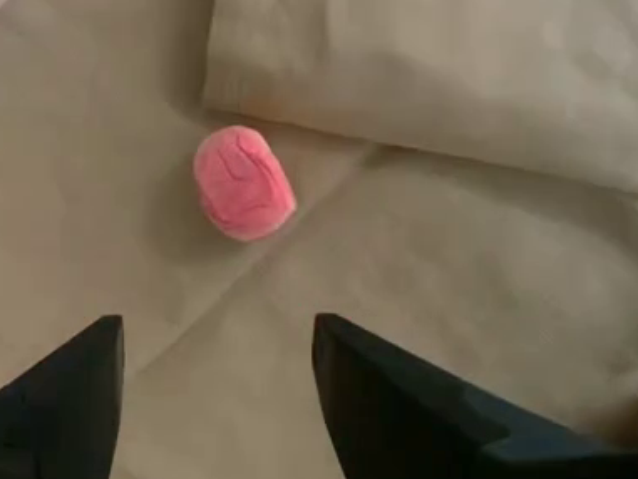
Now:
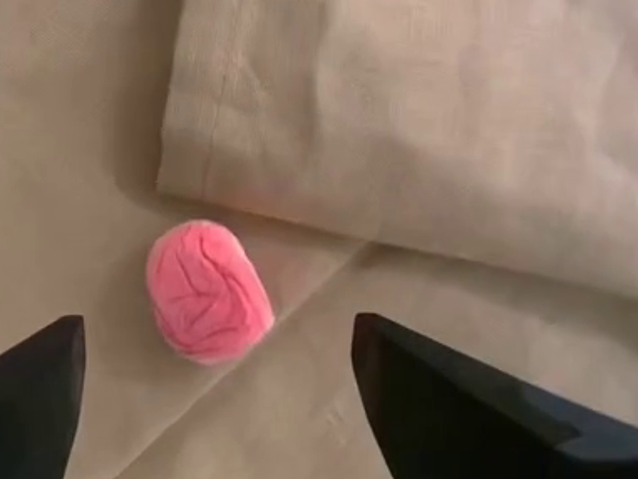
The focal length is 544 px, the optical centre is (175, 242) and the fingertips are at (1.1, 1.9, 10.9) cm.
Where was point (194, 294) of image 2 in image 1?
[234, 186]
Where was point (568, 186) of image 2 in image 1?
[539, 90]
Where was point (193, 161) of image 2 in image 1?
[231, 79]
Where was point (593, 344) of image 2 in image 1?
[567, 230]
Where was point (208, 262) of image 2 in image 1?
[243, 160]
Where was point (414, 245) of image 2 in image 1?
[412, 145]
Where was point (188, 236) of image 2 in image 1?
[227, 140]
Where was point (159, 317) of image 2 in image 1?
[206, 202]
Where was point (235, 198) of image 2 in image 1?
[264, 109]
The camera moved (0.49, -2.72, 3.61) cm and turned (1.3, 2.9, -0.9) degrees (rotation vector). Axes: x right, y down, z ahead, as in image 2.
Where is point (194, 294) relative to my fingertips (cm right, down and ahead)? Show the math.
In image 1: (234, 186)
Lens distortion: small
Corrected for the turn = (234, 186) rotated by (-1.3, -2.9, 0.9) degrees = (207, 199)
Shift in y = 199 − 294 = -95 px
Pixels from centre = 199 − 242 = -43 px
Depth = (focal length × move down − pixels from centre × move ahead) / shift = (544 × (-2.72) − (-43) × 3.61) / (-95) = (-1479.68 − (-155.23)) / (-95) = -1324.45 / (-95) = 13.9 cm
Right of the camera = (x − centre x) × depth / focal length = (194 − 175) × 13.9 / 544 = 0.5 cm
Down from the camera = (y − centre y) × depth / focal length = (294 − 242) × 13.9 / 544 = 1.3 cm
From the fingertips = (right, down, depth) − fingertips = (0.5, 1.3, 13.9) − (1.1, 1.9, 10.9) = (-0.6, -0.6, 3.0) cm
Would the fingertips close on that exact spot? no
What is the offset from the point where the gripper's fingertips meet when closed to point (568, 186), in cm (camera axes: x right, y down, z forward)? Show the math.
In image 1: (539, 90)
Lens distortion: small
Corrected for the turn = (539, 90) rotated by (-1.3, -2.9, 0.9) degrees = (501, 113)
Shift in y = 113 − 186 = -73 px
Pixels from centre = 113 − 242 = -129 px
Depth = (focal length × move down − pixels from centre × move ahead) / shift = (544 × (-2.72) − (-129) × 3.61) / (-73) = (-1479.68 − (-465.69)) / (-73) = -1013.99 / (-73) = 13.9 cm
Right of the camera = (x − centre x) × depth / focal length = (568 − 175) × 13.9 / 544 = 10.0 cm
Down from the camera = (y − centre y) × depth / focal length = (186 − 242) × 13.9 / 544 = -1.4 cm
From the fingertips = (right, down, depth) − fingertips = (10.0, -1.4, 13.9) − (1.1, 1.9, 10.9) = (8.9, -3.3, 3.0) cm
Would the fingertips close on that exact spot? no
